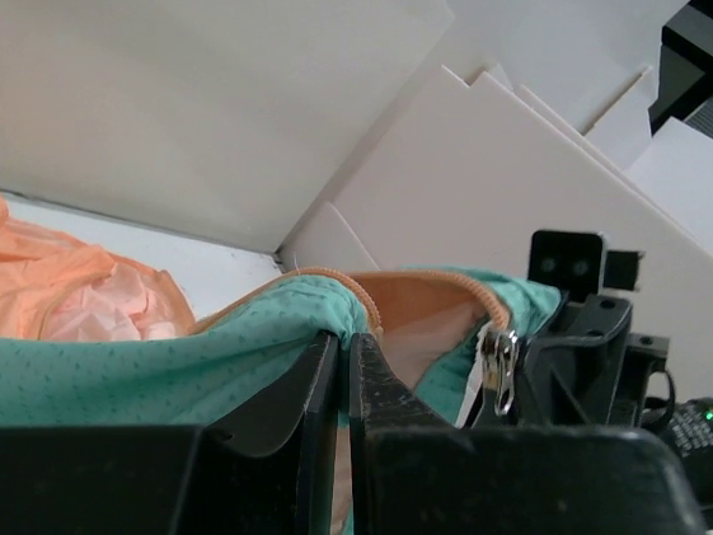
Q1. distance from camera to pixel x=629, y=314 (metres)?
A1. Somewhere near 0.246 metres.

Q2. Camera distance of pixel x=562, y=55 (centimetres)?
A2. Approximately 111.7 centimetres.

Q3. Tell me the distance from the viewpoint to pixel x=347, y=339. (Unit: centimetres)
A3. Looks like 14.1 centimetres.

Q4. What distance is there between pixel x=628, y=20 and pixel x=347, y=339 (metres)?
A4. Looks like 1.362 metres.

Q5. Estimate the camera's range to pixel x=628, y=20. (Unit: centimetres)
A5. Depth: 117.8 centimetres.

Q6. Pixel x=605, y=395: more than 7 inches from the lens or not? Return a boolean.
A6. true

